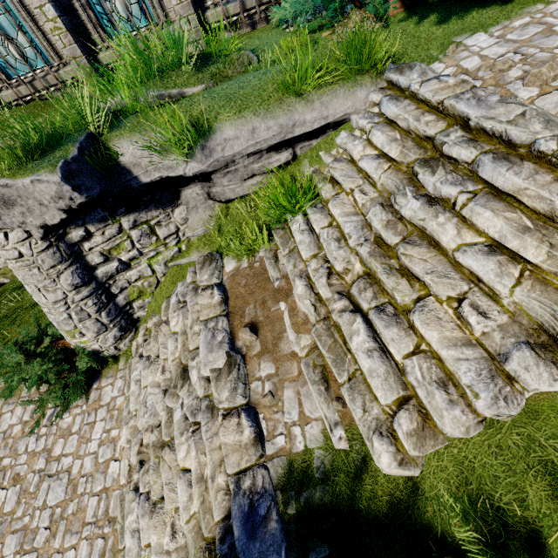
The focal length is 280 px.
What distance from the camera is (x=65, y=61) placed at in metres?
7.37

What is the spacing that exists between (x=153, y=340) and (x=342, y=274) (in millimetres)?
4353

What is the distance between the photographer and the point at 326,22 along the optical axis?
18.7 ft

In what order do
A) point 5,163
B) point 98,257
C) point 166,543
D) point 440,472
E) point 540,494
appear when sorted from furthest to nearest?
point 98,257 → point 5,163 → point 166,543 → point 440,472 → point 540,494

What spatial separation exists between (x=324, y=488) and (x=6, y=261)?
6.82m

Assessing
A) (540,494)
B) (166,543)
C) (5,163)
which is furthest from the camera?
(5,163)

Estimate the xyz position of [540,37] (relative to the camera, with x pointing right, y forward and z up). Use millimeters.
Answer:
(3217, 3438, 2970)

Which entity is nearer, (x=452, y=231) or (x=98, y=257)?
(x=452, y=231)

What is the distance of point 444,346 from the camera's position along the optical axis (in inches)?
102

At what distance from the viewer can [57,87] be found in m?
7.57

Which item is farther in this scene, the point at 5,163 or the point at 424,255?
the point at 5,163

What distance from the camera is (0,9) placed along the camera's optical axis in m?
6.59

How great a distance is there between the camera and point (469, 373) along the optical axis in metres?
2.41

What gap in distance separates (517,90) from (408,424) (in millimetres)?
3769

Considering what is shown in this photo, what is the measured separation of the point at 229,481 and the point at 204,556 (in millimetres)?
850

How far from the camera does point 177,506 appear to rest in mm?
3861

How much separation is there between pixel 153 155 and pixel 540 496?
6.26 metres

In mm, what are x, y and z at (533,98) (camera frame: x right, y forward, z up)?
(2685, 2947, 1911)

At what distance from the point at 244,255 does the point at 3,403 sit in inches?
296

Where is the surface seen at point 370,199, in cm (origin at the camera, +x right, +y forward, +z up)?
(126, 385, 110)

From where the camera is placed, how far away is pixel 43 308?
20.0 feet

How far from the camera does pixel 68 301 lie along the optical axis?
5.85 metres

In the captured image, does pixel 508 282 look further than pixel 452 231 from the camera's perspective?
No
